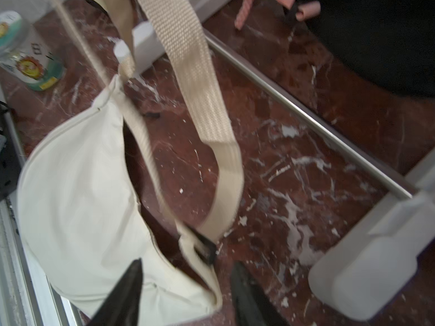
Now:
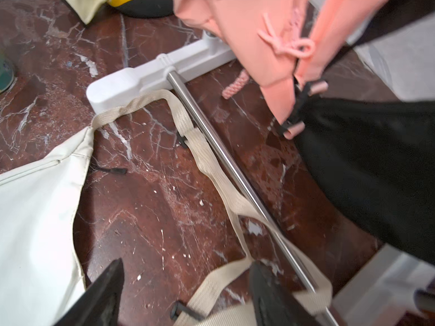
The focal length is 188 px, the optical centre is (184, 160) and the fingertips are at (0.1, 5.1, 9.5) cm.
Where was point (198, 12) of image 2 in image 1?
out of view
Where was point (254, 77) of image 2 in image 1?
out of view
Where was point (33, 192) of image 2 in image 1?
[86, 136]
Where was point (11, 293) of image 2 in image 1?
[84, 216]
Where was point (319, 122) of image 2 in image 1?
out of view
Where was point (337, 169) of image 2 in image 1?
[371, 38]
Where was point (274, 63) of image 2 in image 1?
out of view
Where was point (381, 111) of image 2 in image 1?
out of view
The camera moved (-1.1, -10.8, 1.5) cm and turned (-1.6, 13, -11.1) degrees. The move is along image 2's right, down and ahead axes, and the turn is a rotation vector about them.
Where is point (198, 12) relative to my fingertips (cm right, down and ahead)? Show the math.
Match in image 1: out of view, so can't triangulate
Estimated depth ≈ 18.1 cm
Right of the camera ≈ 1.3 cm
Down from the camera ≈ -13.2 cm
From the fingertips = (right, down, depth) - fingertips = (1.3, -13.2, 18.1) - (0.1, 5.1, 9.5) = (1.2, -18.3, 8.6) cm
Between the fingers? no
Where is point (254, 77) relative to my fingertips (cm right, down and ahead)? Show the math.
Match in image 1: out of view, so can't triangulate
Estimated depth ≈ 21.0 cm
Right of the camera ≈ 7.8 cm
Down from the camera ≈ -8.6 cm
From the fingertips = (right, down, depth) - fingertips = (7.8, -8.6, 21.0) - (0.1, 5.1, 9.5) = (7.7, -13.7, 11.5) cm
Between the fingers? no
